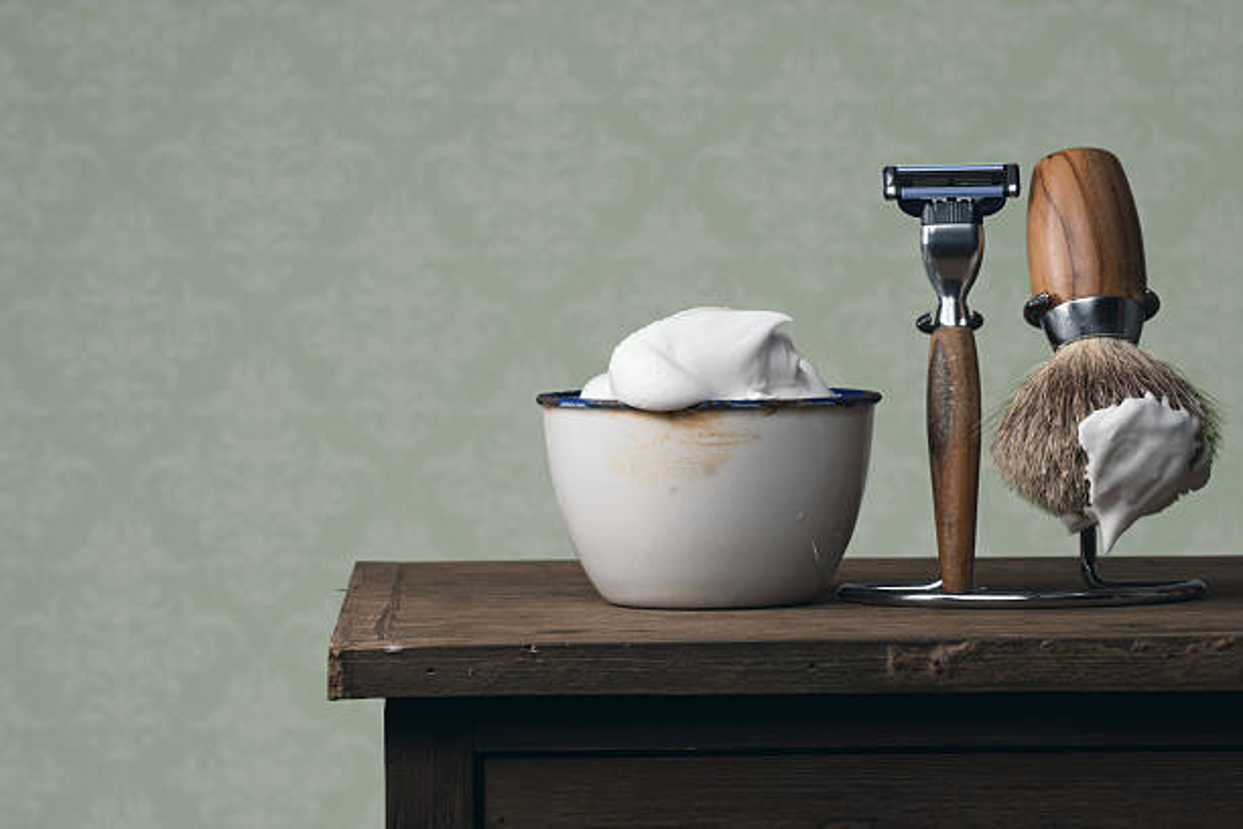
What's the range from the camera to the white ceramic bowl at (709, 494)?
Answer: 79.7 centimeters
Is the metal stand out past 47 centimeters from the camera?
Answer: yes
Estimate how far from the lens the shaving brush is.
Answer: 82.3 centimeters
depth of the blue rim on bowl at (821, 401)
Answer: 79.9 centimeters
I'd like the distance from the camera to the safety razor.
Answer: 83.6 centimeters
